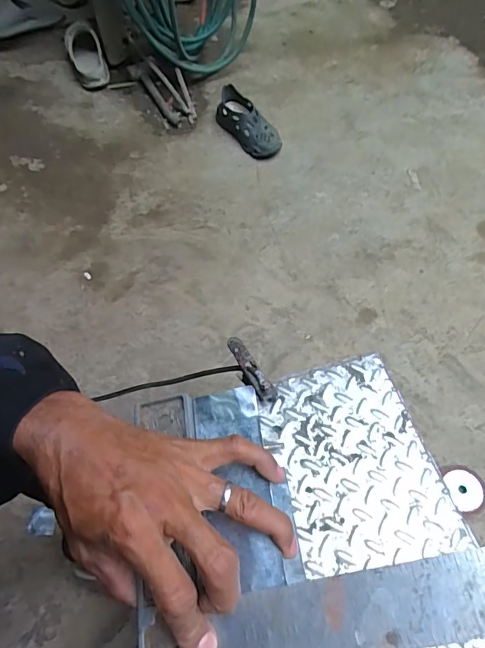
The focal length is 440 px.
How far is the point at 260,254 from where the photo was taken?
45.26 inches

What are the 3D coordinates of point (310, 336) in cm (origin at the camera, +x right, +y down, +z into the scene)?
(15.9, 3.0, 103.2)

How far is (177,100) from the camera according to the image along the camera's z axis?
143.8 cm

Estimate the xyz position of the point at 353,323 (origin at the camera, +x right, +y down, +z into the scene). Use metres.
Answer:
(0.262, 0.001, 1.039)

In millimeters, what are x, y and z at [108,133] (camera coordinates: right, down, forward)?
(-394, -559, 1358)

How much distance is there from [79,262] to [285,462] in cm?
82.0

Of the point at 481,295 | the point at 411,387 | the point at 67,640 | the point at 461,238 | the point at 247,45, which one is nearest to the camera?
the point at 67,640

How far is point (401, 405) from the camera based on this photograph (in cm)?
60.6

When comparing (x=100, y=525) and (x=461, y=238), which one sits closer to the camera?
(x=100, y=525)

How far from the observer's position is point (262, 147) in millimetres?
1334

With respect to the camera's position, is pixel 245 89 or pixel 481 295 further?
pixel 245 89

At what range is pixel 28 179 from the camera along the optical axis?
50.46 inches

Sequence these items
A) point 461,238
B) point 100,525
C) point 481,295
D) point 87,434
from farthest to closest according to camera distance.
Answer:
point 461,238 > point 481,295 > point 87,434 > point 100,525

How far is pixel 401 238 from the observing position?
45.79 inches

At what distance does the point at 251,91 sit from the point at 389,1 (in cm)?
92.7

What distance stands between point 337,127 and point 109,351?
1027mm

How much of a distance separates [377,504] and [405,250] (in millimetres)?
785

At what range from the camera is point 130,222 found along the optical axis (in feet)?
4.014

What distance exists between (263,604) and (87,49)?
1663 mm

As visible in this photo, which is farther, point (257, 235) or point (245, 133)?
point (245, 133)

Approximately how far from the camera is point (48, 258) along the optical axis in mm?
1157

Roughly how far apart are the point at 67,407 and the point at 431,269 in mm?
1028

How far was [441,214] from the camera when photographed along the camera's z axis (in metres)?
1.216
